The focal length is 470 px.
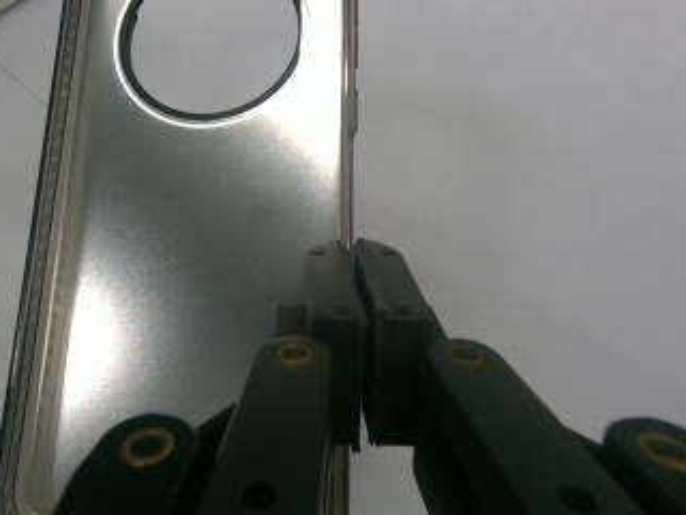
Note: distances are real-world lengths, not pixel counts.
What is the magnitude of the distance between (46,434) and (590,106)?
25.8cm

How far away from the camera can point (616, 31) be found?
259 mm

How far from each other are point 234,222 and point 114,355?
36 mm

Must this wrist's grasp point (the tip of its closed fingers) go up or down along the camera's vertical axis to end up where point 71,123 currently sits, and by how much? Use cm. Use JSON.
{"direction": "up", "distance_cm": 3.6}

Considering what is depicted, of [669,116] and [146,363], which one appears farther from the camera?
[669,116]

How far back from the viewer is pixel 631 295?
196 mm

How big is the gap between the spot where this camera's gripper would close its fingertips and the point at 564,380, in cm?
11.5

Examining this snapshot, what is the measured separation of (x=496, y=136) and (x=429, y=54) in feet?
0.204

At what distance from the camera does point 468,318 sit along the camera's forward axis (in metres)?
0.192

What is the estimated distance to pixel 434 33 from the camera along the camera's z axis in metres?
0.261

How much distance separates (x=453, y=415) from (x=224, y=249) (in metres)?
0.057

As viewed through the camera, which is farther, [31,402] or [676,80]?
[676,80]

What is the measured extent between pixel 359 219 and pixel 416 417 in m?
0.142

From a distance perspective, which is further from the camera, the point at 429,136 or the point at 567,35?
the point at 567,35

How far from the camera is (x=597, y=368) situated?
0.184 metres

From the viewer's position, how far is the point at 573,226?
0.686 ft

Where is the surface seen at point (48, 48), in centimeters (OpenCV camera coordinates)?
(-17.6, -12.5, 26.3)

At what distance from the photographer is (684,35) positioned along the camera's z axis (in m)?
0.256

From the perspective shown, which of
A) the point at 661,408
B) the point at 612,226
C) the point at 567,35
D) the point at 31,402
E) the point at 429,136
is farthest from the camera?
the point at 567,35

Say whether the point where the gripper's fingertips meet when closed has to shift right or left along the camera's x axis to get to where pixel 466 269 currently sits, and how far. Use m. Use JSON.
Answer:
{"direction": "right", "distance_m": 0.052}

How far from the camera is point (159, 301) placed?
0.094 meters

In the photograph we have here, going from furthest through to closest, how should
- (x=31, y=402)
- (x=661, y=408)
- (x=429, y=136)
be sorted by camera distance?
(x=429, y=136) > (x=661, y=408) > (x=31, y=402)

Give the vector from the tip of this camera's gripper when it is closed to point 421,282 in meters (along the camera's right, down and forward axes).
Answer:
(0.033, 0.004, 0.086)

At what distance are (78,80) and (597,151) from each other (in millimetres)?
218

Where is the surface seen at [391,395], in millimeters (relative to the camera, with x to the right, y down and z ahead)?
(8, 22, 76)

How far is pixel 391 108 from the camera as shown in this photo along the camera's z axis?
239mm

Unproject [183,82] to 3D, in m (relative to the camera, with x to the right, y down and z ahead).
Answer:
(-0.088, -0.096, 0.249)
